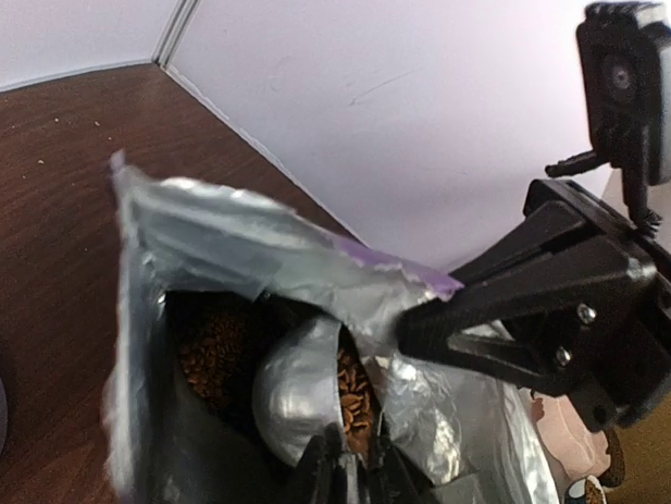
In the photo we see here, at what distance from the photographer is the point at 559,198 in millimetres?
129

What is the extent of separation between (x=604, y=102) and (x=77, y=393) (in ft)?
1.170

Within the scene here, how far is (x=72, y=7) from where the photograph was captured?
13.89 inches

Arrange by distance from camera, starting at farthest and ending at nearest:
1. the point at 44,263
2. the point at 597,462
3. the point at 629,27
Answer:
1. the point at 597,462
2. the point at 44,263
3. the point at 629,27

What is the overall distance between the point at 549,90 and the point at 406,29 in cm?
23.9

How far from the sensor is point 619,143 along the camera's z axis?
0.287 feet

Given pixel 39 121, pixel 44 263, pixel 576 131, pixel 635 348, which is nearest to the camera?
pixel 635 348

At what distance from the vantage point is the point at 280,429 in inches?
3.70

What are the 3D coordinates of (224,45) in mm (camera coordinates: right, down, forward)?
(-206, -382, 584)

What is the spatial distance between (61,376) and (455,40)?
62.7 centimetres

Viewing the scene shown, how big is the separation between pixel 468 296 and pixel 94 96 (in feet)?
1.870

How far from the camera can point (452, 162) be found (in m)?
0.562

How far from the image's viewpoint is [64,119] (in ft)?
1.221

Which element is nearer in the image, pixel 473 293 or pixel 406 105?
pixel 473 293

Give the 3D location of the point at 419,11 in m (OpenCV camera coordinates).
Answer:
(0.124, -0.367, 0.467)

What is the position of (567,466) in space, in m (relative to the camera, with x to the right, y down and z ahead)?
(0.459, 0.424, 0.538)

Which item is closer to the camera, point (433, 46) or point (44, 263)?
point (44, 263)

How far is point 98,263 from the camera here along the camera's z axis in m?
0.304

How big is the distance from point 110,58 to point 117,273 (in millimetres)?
453

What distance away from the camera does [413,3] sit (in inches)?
18.23

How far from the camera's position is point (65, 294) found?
265 mm

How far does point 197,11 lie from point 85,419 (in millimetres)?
687

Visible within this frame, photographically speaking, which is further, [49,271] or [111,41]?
[111,41]
